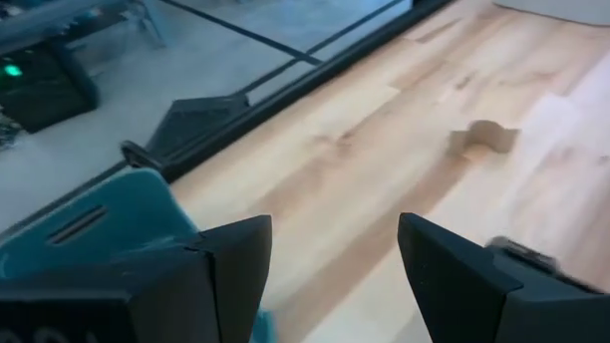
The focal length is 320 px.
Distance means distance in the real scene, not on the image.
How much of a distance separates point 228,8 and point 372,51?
3.098m

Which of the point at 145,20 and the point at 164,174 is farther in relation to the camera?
the point at 145,20

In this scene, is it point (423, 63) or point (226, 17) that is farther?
point (226, 17)

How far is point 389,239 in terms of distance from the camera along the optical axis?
0.899 ft

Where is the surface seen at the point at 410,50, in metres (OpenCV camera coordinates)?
(0.157, -0.180, 0.480)

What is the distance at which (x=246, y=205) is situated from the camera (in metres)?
0.324

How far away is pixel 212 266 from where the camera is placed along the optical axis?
6.4cm

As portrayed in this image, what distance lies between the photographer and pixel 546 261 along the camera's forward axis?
0.201 meters

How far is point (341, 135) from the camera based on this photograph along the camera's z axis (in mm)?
374

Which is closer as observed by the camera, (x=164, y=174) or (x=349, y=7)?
(x=164, y=174)

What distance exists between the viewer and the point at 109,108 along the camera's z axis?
2.194m

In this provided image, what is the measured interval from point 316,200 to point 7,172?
2.366 meters

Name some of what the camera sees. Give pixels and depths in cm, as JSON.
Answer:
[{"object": "tan arch block", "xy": [485, 138], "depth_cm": 32.4}]

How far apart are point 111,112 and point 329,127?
223.5 centimetres

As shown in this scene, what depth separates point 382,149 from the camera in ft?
1.144

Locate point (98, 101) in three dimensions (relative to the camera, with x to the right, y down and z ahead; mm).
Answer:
(-1472, -500, 2276)

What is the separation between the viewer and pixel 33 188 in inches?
68.90

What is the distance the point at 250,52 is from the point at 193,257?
8.428 feet
